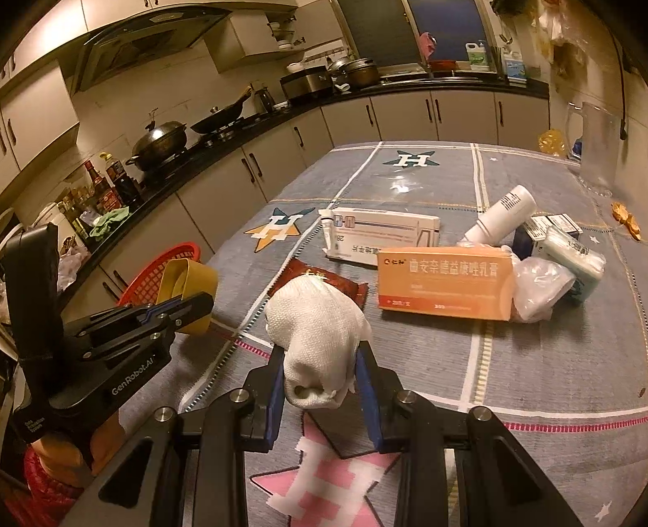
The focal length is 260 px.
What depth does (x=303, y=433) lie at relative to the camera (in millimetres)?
145

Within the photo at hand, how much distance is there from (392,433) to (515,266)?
152mm

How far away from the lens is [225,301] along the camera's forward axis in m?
0.270

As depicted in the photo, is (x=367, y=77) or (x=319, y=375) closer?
(x=319, y=375)

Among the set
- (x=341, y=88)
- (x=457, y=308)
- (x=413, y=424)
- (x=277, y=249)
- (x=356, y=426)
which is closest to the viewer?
(x=413, y=424)

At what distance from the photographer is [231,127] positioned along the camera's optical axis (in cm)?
124.0

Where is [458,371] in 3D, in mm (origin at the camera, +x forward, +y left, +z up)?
(148, -94, -73)

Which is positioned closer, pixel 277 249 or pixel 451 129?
pixel 277 249

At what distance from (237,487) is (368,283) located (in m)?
0.207

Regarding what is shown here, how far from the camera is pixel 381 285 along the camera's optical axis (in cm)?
19.1

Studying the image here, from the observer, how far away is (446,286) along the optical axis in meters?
0.166

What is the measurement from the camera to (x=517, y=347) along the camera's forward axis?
141mm

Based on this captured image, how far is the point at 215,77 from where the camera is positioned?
1.306m

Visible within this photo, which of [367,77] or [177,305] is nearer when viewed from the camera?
[177,305]

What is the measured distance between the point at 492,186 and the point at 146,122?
62.66 inches

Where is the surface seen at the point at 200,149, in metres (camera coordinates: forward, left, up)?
(1.089, 0.614, 0.583)

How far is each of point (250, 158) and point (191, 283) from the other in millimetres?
1073

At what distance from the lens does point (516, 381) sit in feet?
0.408

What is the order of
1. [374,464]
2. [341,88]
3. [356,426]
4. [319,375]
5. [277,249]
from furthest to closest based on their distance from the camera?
1. [341,88]
2. [277,249]
3. [356,426]
4. [374,464]
5. [319,375]

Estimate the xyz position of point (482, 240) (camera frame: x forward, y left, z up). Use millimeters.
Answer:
(196, -142, 23)

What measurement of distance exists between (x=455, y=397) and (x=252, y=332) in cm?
18.2

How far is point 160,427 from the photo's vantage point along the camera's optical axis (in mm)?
52
